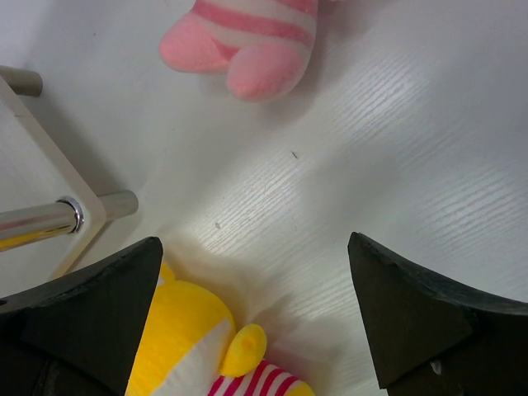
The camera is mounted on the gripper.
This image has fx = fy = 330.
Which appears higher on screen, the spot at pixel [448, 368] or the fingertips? The fingertips.
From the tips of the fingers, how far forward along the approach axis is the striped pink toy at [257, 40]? Approx. 106 mm.
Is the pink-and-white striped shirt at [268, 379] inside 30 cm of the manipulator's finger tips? Yes.
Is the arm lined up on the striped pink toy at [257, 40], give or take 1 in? No.
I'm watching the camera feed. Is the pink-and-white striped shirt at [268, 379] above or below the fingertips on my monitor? Below.
